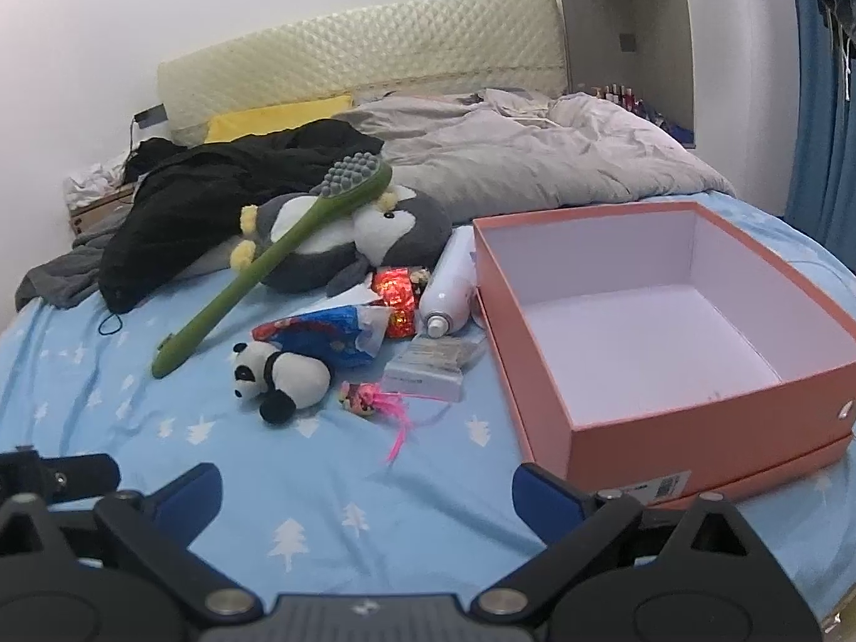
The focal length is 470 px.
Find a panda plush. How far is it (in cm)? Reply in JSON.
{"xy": [292, 383], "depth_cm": 46.1}
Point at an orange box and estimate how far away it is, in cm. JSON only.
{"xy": [668, 360], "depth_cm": 42.4}
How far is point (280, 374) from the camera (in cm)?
46.6
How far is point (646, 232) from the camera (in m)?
0.495
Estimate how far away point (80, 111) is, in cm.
170.0
